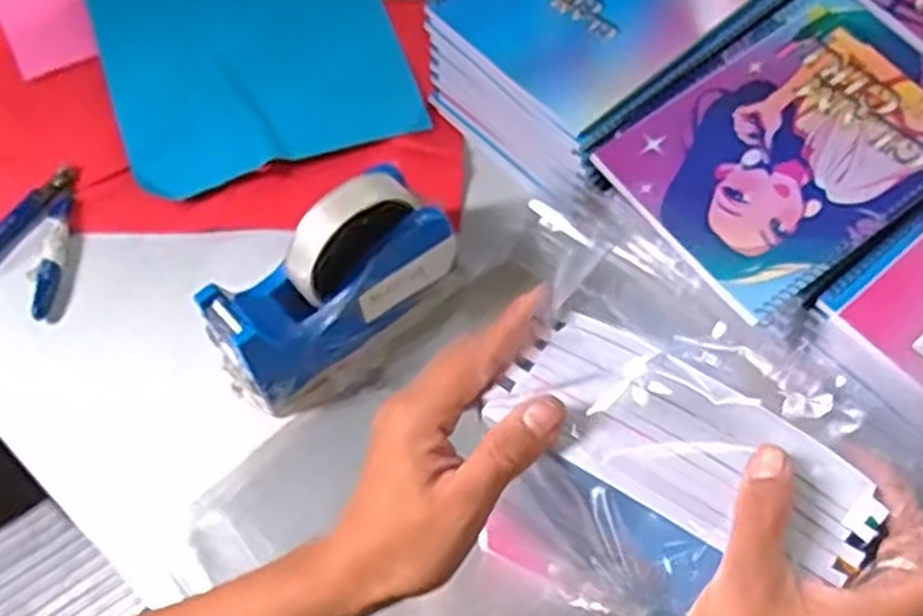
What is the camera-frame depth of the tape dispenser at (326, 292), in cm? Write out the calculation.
Opposite edges: (233, 388), (450, 221)
Real span across the view: about 16.8 cm
Span in the image = sqrt((450 - 233)^2 + (388 - 221)^2) = 274 px
Focal length: about 850 px
Depth = focal length * real span / span in the image = 850 * 16.8 / 274 = 52.1 cm
